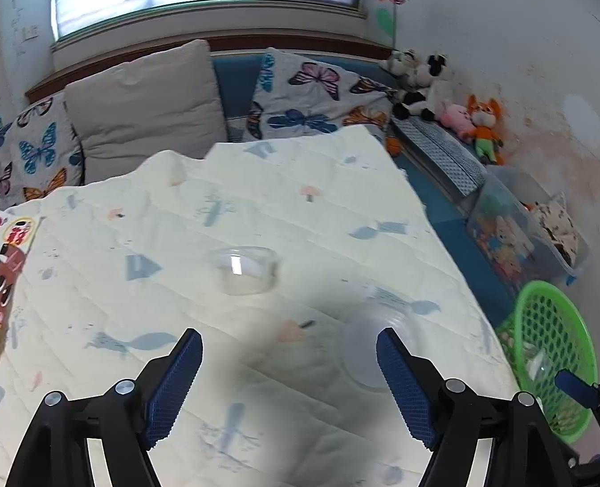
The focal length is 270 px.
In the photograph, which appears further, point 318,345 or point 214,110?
point 214,110

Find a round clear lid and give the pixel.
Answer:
[371, 349]

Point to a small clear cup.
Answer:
(246,269)

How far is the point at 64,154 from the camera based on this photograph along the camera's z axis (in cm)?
73.2

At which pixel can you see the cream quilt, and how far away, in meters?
(244,403), 0.195 meters

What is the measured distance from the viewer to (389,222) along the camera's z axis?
14.11 inches

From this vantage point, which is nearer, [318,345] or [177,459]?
[177,459]

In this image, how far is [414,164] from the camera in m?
1.10

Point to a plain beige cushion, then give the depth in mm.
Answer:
(146, 105), 765 mm

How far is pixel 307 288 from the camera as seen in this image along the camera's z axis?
0.910 feet

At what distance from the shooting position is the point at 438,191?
993mm

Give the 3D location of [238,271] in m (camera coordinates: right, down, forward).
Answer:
(-0.064, 0.030, 0.282)

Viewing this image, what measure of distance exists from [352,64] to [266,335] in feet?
4.04

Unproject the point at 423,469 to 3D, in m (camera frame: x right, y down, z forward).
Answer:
(0.113, 0.196, 0.162)

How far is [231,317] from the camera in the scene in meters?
0.25

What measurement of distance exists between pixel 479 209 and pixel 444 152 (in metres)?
0.30

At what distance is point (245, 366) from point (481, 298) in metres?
0.73

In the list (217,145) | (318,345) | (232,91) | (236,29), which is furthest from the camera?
(236,29)

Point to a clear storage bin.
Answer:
[524, 234]

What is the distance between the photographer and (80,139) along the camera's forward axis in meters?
0.77

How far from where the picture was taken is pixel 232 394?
19.9cm

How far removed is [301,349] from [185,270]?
0.483 ft
